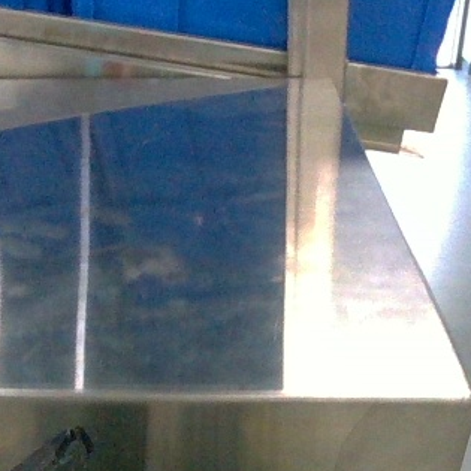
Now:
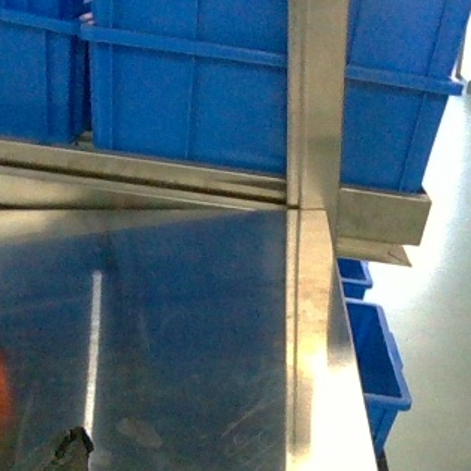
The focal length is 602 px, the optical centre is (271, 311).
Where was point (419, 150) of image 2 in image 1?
[434, 20]
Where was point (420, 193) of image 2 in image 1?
[436, 72]
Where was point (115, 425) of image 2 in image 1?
[74, 210]
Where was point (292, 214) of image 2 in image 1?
[294, 81]
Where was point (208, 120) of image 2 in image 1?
out of view
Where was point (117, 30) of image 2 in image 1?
out of view
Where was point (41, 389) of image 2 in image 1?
out of view
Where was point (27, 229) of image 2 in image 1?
out of view
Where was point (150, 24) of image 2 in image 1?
out of view
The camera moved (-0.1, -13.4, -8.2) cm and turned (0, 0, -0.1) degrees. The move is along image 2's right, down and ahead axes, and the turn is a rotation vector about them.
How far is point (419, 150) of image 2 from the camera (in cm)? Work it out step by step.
In image 1: (434, 20)
Lens distortion: small
Corrected for the turn = (434, 20) rotated by (0, 0, 0.1) degrees = (435, 20)
Shift in y = 20 - 150 = -130 px
Pixels from centre = 20 - 311 = -291 px
Depth = (focal length × move down - pixels from centre × move ahead) / shift = (602 × (-13.4) - (-291) × (-8.2)) / (-130) = (-8066.8 - 2386.2) / (-130) = -10453 / (-130) = 80.4 cm
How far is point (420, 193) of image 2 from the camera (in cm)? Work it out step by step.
In image 1: (436, 72)
Lens distortion: small
Corrected for the turn = (436, 72) rotated by (0, 0, 0.1) degrees = (436, 72)
Shift in y = 72 - 193 = -121 px
Pixels from centre = 72 - 311 = -239 px
Depth = (focal length × move down - pixels from centre × move ahead) / shift = (602 × (-13.4) - (-239) × (-8.2)) / (-121) = (-8066.8 - 1959.8) / (-121) = -10026.6 / (-121) = 82.9 cm
